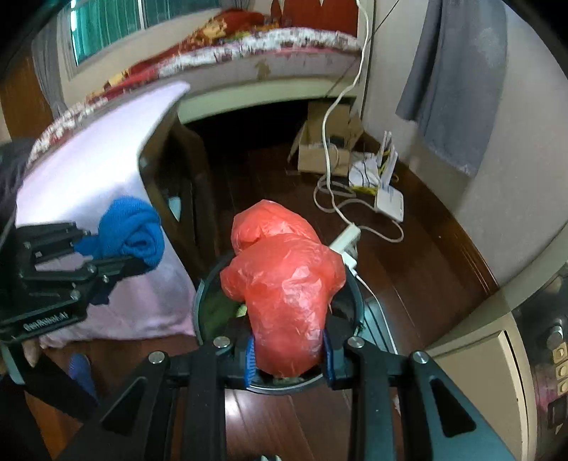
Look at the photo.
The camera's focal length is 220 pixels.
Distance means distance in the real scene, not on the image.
> For the log: distance between the spot at pixel 172,94 and the spot at pixel 244,231? No need to be exact.
roughly 19 inches
> Say which is nearer to the lens: the spot at pixel 392,364 or the spot at pixel 298,283.
the spot at pixel 392,364
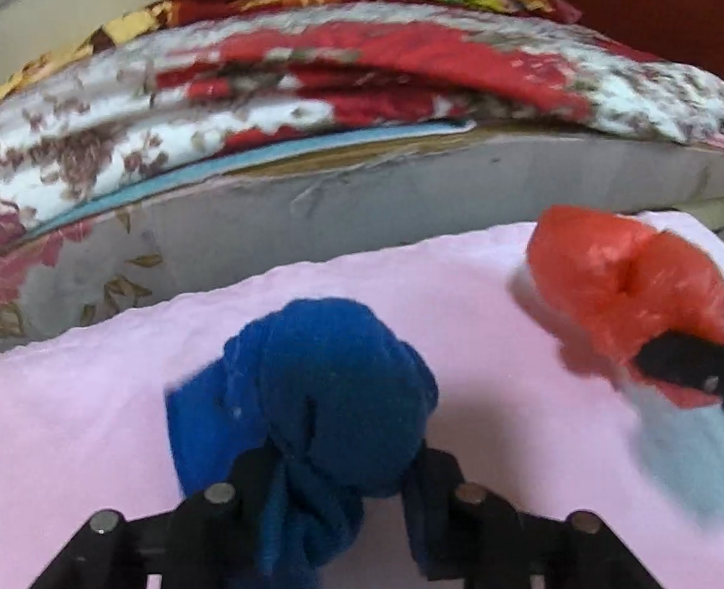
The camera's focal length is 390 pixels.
> For the log: distance between the spot at pixel 642,528 and the spot at pixel 647,313? No need to be exact.
roughly 3 inches
> Say which is nearer to the lens: the spot at pixel 647,313 or the spot at pixel 32,362.
the spot at pixel 647,313
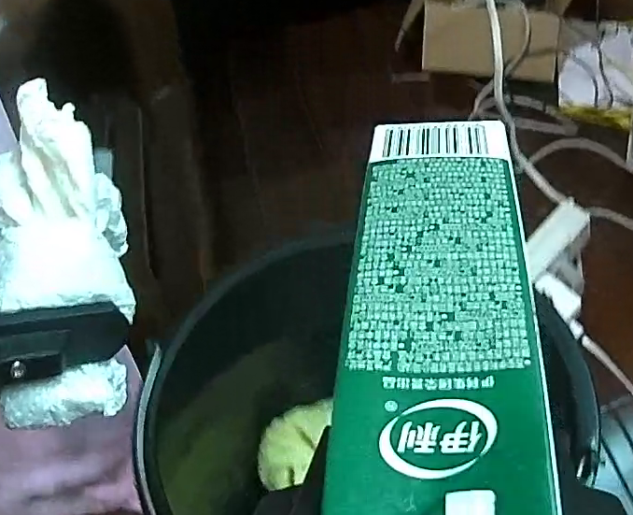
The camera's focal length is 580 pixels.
> For the log: distance between the spot at pixel 364,125 and the spot at pixel 31,255? No need to be exact.
roughly 27 inches
> Say which is nearer to the lens: the spot at pixel 31,178 or the spot at pixel 499,364.
the spot at pixel 499,364
